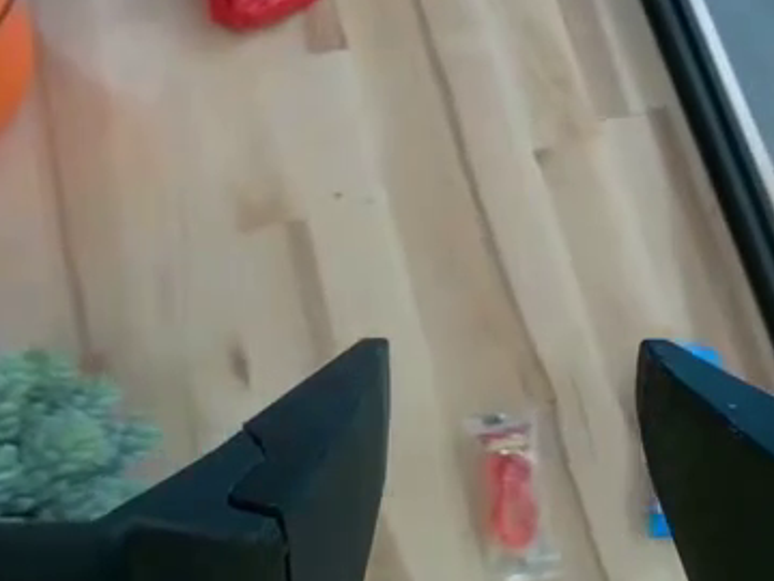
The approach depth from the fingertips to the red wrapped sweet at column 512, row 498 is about 7in.
